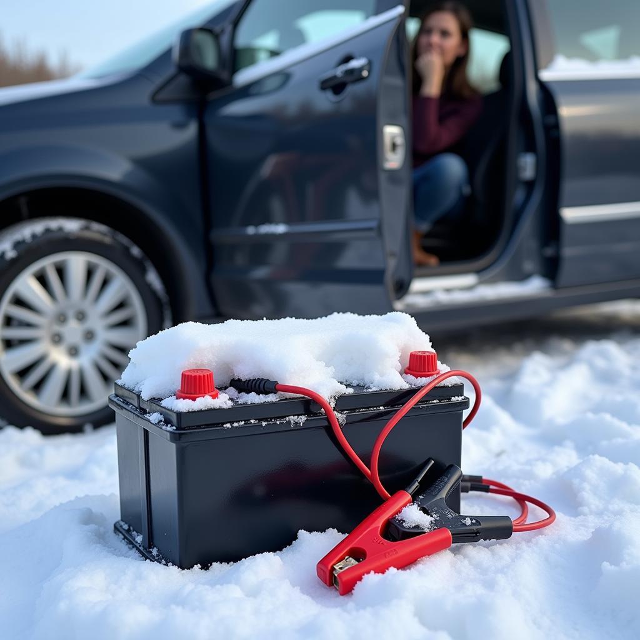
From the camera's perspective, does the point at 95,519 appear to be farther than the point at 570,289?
No

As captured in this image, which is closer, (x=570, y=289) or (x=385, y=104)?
(x=385, y=104)

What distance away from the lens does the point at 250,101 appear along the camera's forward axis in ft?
8.46

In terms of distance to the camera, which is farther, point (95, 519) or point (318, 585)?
point (95, 519)

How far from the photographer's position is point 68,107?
2393 millimetres

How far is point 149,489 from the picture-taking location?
53.0 inches

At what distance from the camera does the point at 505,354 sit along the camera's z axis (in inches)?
131

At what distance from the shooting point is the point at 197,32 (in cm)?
249

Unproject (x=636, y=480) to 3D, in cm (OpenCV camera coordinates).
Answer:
(68, 34, 155)

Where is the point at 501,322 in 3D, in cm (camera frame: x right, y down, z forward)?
(105, 1, 418)

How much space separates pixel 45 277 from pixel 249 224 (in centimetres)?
71

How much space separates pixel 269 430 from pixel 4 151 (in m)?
1.51

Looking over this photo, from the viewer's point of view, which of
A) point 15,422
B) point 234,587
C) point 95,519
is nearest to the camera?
point 234,587

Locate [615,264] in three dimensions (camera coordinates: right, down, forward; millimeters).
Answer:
(1219, -228, 2988)

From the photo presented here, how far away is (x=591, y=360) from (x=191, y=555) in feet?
7.22

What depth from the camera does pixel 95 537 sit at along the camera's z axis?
1.42 metres

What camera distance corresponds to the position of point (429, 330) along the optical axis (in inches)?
107

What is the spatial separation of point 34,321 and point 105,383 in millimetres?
316

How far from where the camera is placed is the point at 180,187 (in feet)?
8.42

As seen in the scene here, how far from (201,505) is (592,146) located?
2.25 m

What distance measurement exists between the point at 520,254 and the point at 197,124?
1.32 meters

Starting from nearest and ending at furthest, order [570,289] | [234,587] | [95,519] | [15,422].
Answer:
1. [234,587]
2. [95,519]
3. [15,422]
4. [570,289]

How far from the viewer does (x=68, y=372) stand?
2375 millimetres
